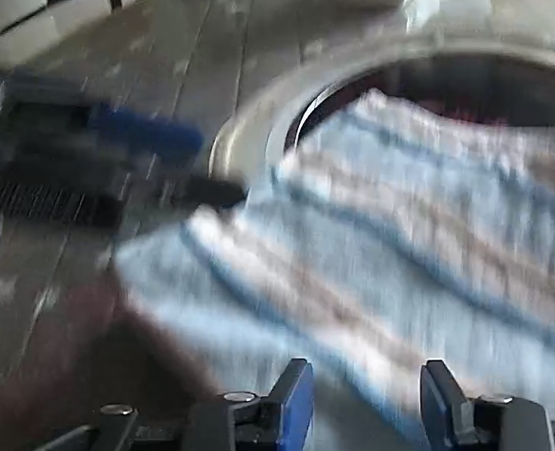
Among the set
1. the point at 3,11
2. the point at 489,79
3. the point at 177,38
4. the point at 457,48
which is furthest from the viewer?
the point at 3,11

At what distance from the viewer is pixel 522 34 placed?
1.470 feet

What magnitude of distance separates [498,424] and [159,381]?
18.8cm

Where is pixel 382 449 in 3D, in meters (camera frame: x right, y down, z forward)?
(0.034, 0.076, 0.178)

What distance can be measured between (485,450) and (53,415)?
222 millimetres

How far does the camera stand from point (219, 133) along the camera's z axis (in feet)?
1.335

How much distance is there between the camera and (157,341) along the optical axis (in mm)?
223

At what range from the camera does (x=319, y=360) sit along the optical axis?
20.4cm

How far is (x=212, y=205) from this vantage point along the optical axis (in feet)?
0.724

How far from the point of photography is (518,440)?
0.074 meters

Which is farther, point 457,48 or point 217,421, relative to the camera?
point 457,48

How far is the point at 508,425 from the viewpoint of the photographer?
0.079 metres

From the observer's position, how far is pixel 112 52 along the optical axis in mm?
611

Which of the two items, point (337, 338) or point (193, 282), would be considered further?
point (193, 282)

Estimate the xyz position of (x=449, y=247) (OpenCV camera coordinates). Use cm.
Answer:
(7.3, 0.9, 23.1)

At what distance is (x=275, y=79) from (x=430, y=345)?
1.020 feet

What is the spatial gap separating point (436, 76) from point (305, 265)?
0.810 feet

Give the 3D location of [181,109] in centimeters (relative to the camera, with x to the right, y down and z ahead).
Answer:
(-8.0, -9.4, 45.1)

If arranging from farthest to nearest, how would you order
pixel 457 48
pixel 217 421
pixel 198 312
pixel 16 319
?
pixel 457 48
pixel 16 319
pixel 198 312
pixel 217 421

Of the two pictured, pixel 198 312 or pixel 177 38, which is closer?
pixel 198 312

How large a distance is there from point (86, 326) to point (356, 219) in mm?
152

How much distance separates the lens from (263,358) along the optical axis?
20.6 cm

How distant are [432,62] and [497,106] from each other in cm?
8.9
